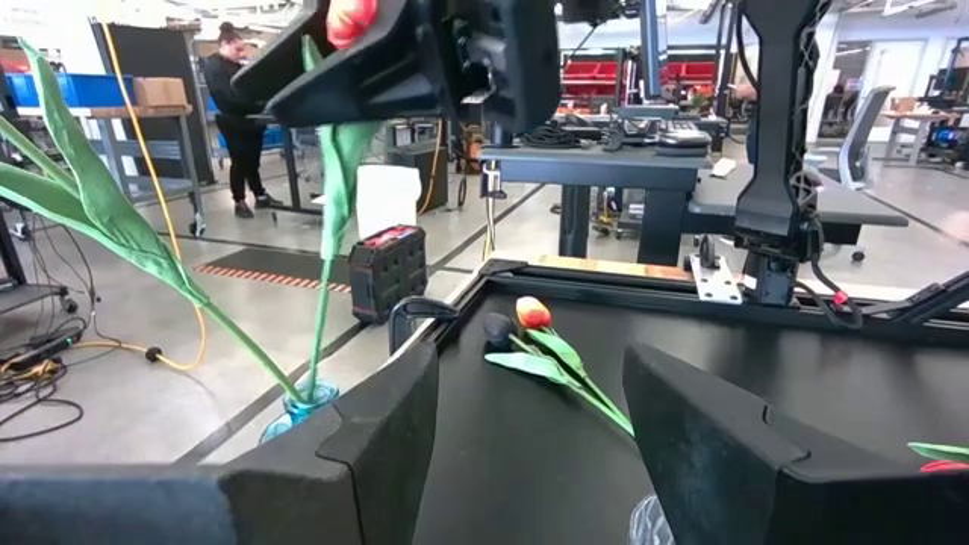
horizontal and vertical fingertip correction for the green leaf @ <539, 365>: Right 3.8 cm, down 18.6 cm.
end effector tip to the red tulip @ <533, 312> distance: 44.4 cm.
the green leaf @ <539, 365> forward offset from fingertips along the approach axis: 31.9 cm.
